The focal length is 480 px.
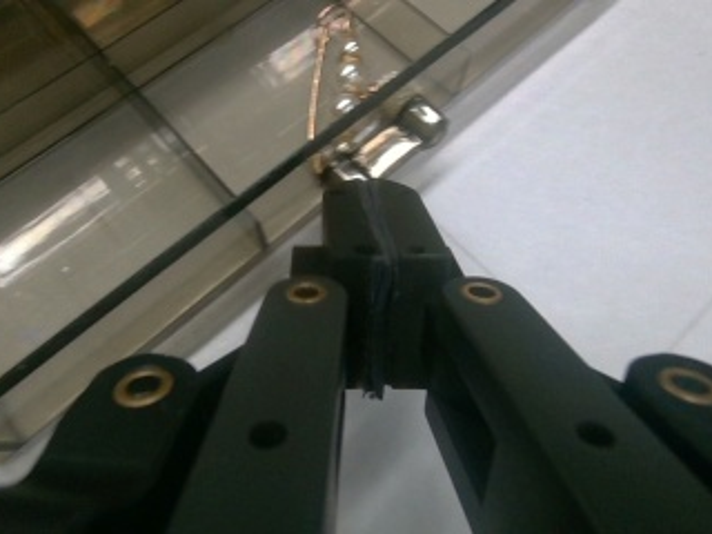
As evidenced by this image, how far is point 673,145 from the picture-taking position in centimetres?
13.8

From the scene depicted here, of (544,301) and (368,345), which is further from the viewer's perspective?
(544,301)

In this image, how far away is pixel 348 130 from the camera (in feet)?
0.352

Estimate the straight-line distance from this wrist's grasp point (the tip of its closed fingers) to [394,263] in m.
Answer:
0.029

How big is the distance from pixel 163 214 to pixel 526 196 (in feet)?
0.320

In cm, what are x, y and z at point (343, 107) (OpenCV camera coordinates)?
(-0.4, -4.7, 14.1)

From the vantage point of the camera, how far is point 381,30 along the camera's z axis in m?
0.152

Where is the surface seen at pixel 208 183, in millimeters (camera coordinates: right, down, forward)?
(-41, -23, 131)

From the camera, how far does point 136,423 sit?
0.052m

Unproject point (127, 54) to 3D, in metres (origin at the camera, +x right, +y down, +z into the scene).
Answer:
(-0.068, -0.063, 0.139)

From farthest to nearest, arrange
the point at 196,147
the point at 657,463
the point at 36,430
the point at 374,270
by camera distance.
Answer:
1. the point at 196,147
2. the point at 36,430
3. the point at 374,270
4. the point at 657,463

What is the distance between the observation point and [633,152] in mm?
137

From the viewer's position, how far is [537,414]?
5.3 cm

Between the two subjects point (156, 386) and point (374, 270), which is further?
point (374, 270)

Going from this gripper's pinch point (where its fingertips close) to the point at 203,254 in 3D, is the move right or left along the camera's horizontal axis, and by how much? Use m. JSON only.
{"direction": "left", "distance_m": 0.039}

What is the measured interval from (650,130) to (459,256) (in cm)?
6.9

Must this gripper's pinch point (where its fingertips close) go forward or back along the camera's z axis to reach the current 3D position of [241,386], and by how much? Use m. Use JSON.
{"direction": "back", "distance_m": 0.052}

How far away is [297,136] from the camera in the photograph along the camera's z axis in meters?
0.137

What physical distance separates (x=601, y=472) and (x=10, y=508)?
5.5 centimetres

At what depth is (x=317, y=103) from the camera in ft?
0.465

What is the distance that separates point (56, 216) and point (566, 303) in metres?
0.135

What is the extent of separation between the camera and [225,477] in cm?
4.5

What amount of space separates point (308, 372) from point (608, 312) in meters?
0.091

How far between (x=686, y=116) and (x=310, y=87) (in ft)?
0.357

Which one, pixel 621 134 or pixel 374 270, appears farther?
pixel 621 134

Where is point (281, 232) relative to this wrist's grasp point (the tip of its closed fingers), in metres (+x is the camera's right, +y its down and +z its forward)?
(-0.019, -0.004, 0.019)

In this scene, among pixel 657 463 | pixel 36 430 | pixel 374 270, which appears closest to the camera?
pixel 657 463
